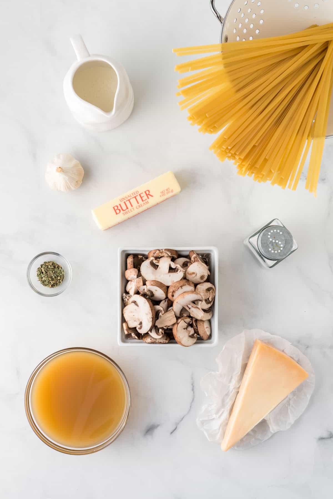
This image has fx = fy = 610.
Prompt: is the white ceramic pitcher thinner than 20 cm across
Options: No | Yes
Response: Yes

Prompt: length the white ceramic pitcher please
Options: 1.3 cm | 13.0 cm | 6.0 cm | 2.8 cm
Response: 13.0 cm

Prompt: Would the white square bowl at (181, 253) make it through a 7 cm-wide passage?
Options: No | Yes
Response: No

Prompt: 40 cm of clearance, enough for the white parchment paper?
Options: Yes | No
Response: Yes

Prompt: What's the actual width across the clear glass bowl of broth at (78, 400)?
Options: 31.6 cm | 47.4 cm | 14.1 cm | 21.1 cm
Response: 14.1 cm

